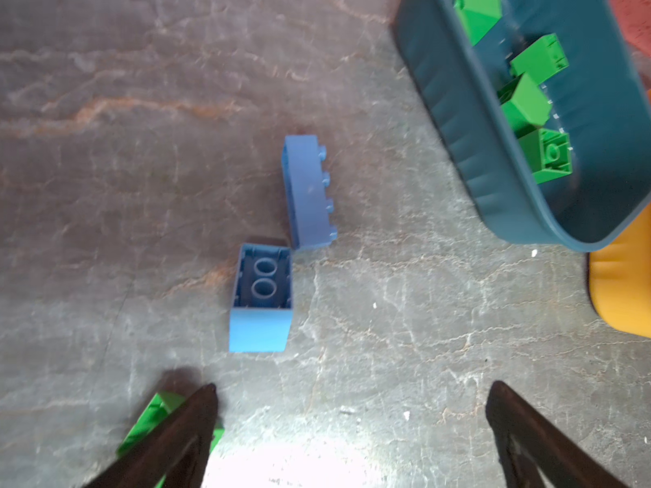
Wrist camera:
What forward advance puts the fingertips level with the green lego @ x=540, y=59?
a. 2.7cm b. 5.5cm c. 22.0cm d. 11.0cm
c. 22.0cm
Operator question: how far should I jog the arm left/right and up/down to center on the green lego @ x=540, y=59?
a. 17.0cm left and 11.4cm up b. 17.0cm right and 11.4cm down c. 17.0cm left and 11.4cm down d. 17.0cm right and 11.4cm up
d. 17.0cm right and 11.4cm up
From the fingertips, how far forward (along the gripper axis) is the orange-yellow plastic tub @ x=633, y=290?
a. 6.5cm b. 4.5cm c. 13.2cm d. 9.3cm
c. 13.2cm
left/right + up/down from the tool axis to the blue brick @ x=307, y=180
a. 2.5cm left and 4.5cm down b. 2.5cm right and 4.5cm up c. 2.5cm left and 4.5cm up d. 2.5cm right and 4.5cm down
c. 2.5cm left and 4.5cm up
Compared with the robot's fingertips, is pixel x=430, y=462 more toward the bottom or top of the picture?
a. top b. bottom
b. bottom
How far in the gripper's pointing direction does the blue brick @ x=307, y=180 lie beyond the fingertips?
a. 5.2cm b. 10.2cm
b. 10.2cm
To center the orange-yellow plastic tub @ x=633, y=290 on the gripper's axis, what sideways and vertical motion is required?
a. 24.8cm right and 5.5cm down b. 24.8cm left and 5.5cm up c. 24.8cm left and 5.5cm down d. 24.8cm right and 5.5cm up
a. 24.8cm right and 5.5cm down
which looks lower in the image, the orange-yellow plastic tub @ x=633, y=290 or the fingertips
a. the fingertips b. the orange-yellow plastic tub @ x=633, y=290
a. the fingertips
